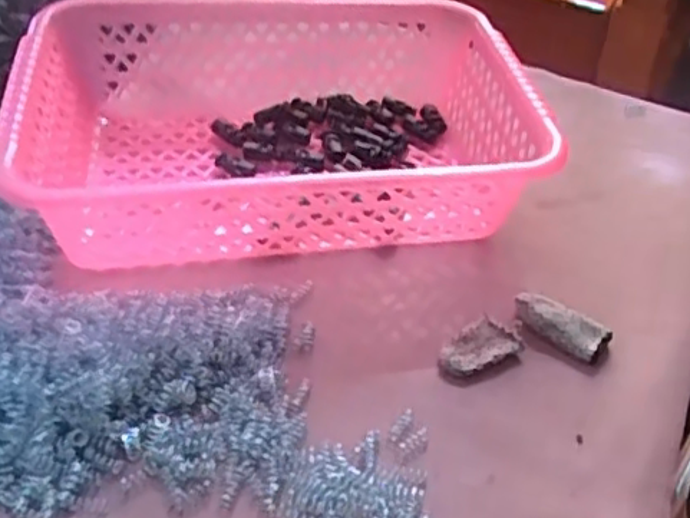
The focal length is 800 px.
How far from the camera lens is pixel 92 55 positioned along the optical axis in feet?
1.854

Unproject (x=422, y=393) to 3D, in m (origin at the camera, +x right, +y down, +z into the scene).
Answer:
(0.040, 0.068, 0.411)

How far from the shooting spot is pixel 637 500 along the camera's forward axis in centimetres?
36.7

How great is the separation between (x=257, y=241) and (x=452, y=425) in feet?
0.505

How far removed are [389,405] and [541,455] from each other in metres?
0.078

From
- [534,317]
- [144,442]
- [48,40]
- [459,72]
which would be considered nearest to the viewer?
[144,442]

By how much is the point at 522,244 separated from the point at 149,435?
0.252 m

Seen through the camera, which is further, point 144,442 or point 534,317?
point 534,317

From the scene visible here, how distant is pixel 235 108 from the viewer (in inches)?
23.72

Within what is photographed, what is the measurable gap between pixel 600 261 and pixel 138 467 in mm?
293

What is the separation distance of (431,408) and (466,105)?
0.258 metres

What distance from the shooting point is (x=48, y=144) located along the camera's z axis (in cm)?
47.2

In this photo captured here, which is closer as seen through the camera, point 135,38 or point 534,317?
point 534,317

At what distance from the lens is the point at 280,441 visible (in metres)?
0.383

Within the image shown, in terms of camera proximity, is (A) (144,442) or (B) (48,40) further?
(B) (48,40)

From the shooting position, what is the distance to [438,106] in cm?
60.6

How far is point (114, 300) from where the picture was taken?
436 millimetres

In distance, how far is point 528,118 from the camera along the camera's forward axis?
48.9cm

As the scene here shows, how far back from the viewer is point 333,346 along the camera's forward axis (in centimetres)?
43.3

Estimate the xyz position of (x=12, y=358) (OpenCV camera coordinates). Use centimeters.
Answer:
(-15.3, 4.5, 38.7)

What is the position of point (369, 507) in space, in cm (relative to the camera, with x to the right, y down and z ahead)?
(1.1, 10.8, 35.7)

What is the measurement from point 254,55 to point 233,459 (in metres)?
0.316

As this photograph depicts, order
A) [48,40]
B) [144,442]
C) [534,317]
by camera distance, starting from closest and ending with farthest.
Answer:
[144,442] → [534,317] → [48,40]
